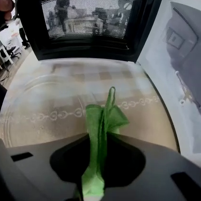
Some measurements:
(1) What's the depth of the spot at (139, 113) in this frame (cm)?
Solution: 15.2
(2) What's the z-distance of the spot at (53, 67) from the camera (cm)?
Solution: 19.4
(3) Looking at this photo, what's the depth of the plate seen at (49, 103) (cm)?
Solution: 13.9
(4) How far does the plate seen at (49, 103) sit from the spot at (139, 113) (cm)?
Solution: 20.1
